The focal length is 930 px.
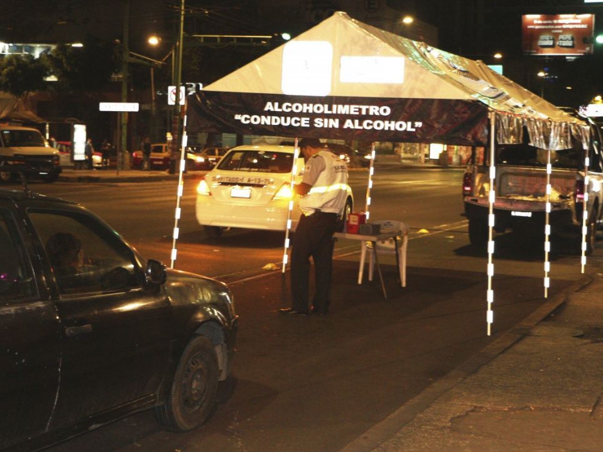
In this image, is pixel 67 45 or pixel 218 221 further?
pixel 67 45

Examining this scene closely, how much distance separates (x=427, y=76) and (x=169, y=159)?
34520mm

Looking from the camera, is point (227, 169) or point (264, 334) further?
point (227, 169)

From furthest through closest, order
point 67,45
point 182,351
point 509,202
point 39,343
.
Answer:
point 67,45 > point 509,202 > point 182,351 > point 39,343

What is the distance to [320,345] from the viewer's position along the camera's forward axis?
8.76 m

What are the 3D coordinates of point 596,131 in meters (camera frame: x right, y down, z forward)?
(5.72, -1.83, 17.84)

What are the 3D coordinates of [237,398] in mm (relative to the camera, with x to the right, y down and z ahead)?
(-471, 1280, 6862)

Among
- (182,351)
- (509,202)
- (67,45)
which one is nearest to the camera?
(182,351)

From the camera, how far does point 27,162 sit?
31.6 meters

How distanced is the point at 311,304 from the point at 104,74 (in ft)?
145

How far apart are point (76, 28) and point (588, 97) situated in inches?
1458

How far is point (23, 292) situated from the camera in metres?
4.64

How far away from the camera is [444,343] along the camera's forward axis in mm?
9083

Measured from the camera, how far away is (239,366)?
7.82 metres

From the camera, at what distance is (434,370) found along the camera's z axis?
26.2 ft

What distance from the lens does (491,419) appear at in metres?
6.30

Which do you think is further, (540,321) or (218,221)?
(218,221)

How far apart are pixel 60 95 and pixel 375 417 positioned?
51.7 m

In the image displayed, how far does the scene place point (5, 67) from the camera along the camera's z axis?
53596mm

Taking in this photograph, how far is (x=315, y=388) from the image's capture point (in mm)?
7265

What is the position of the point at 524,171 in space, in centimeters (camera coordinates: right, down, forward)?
(384, -94, 1590)

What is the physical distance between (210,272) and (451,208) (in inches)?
588

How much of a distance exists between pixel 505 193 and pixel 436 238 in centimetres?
278
